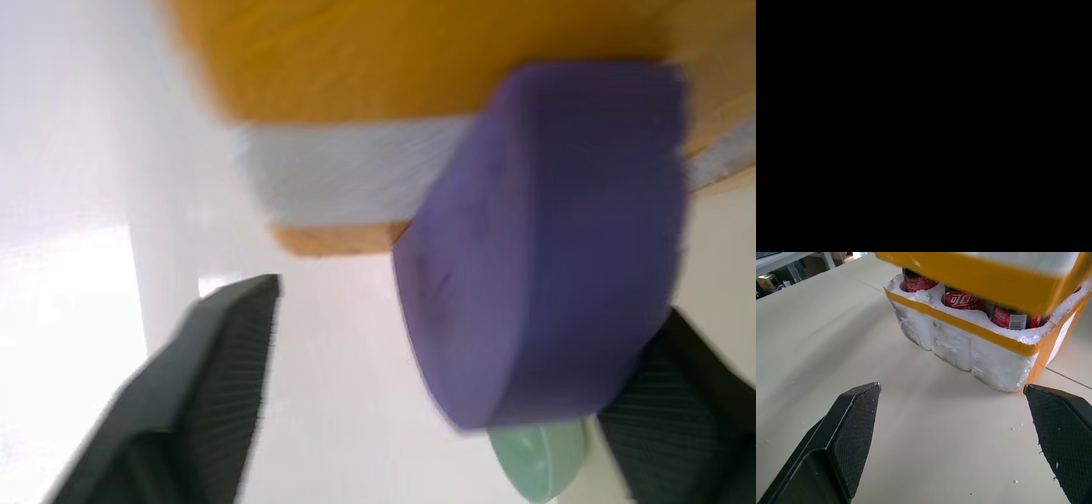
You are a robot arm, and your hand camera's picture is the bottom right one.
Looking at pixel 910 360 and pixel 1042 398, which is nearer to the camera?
pixel 1042 398

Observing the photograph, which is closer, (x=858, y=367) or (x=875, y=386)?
(x=875, y=386)

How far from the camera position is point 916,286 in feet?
1.000

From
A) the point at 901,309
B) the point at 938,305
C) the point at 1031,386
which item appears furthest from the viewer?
the point at 901,309

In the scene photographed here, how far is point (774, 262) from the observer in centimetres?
108.1

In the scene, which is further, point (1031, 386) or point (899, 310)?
point (899, 310)

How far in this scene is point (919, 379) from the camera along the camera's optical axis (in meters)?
0.325

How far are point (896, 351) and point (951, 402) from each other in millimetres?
152

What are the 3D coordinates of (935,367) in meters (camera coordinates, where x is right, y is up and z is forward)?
(0.023, 0.018, 0.337)

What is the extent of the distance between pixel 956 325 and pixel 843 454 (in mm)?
221

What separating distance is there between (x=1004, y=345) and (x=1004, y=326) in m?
0.022

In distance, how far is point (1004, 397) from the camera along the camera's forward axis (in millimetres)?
280

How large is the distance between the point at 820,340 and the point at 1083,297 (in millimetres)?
449

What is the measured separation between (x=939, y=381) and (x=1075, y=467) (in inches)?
9.93

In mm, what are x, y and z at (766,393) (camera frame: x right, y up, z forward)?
(-271, -27, 356)

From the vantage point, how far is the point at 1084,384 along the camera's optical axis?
272mm

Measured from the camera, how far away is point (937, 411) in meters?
0.283

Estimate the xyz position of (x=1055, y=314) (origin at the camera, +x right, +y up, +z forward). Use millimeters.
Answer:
(143, 69, 217)

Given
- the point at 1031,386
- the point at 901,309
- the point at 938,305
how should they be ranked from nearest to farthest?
the point at 1031,386, the point at 938,305, the point at 901,309

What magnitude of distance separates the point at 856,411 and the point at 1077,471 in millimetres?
77

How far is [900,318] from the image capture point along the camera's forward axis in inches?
13.72

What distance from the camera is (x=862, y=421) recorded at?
0.079 metres

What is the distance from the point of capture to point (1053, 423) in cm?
7.8
